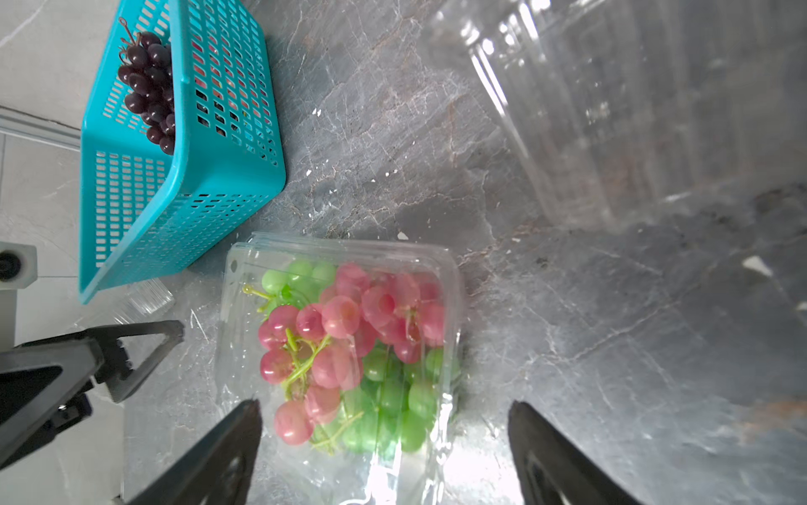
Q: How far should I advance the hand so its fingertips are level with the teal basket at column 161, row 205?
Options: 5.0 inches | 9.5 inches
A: 5.0 inches
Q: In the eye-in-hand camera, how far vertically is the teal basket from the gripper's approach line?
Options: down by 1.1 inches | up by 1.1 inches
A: up by 1.1 inches
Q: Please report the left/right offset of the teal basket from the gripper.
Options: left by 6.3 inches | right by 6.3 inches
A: left by 6.3 inches
